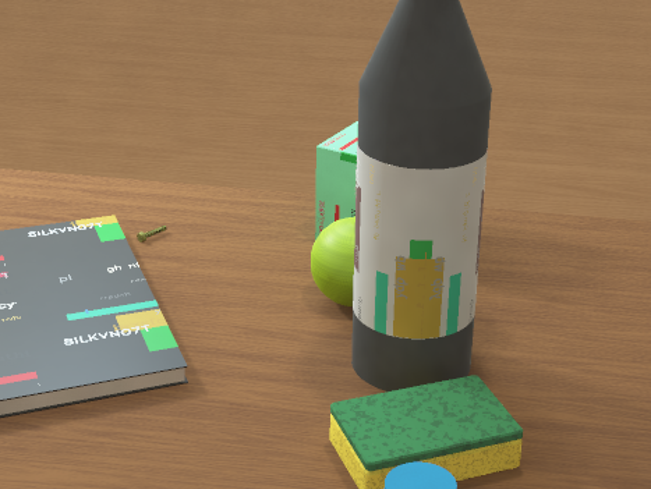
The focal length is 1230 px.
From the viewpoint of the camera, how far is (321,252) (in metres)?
0.823

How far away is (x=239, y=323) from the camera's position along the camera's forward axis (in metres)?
0.824

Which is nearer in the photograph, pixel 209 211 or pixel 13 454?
pixel 13 454

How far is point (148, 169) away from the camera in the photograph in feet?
9.150

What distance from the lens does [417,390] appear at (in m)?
0.708

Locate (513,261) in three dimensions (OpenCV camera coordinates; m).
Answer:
(0.140, 0.012, 0.909)

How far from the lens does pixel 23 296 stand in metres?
0.829

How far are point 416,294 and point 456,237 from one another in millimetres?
42

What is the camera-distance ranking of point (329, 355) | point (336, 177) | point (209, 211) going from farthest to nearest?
point (209, 211) → point (336, 177) → point (329, 355)

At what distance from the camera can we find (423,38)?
2.180 ft

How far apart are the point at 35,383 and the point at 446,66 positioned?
1.001ft

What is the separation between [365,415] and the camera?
686mm

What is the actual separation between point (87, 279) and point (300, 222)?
0.187 m

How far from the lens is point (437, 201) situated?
69.2cm

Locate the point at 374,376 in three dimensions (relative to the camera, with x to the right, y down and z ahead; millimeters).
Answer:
(30, 81, 756)

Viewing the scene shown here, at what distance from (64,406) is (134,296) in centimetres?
11.5

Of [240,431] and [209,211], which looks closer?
[240,431]

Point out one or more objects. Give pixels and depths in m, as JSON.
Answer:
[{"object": "sponge", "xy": [425, 432], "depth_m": 0.672}, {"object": "bottle", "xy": [420, 169], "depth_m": 0.683}]
